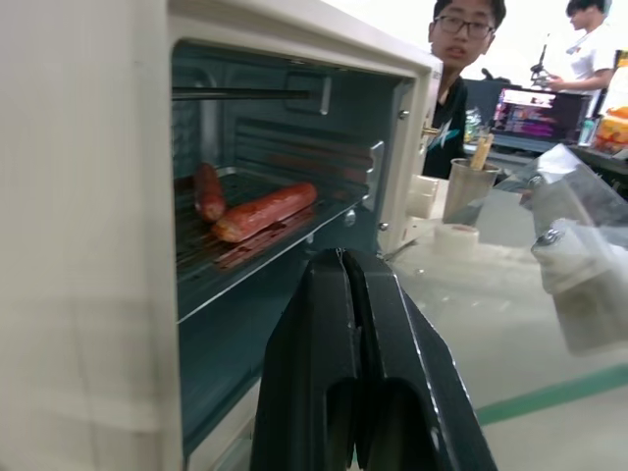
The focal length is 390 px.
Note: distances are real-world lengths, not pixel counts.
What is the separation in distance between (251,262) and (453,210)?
47.9 cm

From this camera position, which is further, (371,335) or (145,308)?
(145,308)

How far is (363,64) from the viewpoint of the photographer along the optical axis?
208 mm

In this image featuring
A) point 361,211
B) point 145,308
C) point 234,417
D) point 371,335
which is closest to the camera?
point 371,335

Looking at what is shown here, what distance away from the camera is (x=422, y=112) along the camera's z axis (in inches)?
13.42

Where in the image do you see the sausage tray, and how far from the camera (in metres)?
(259,237), 0.306 metres

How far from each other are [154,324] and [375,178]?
1.018 feet

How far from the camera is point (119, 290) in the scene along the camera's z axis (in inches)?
4.03

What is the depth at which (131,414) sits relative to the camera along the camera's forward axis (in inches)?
4.74

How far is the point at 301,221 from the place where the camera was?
1.133ft

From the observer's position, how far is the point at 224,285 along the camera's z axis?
23.3 centimetres

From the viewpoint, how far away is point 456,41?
1043 millimetres

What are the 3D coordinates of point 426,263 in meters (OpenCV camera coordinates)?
(0.124, 0.030, 0.427)

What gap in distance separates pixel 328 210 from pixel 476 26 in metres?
0.928

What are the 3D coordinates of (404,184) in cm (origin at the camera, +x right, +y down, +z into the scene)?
(8.7, -5.0, 37.2)

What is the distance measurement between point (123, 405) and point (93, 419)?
0.015 m

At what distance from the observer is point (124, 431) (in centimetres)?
12.4

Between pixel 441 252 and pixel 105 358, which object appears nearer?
pixel 105 358
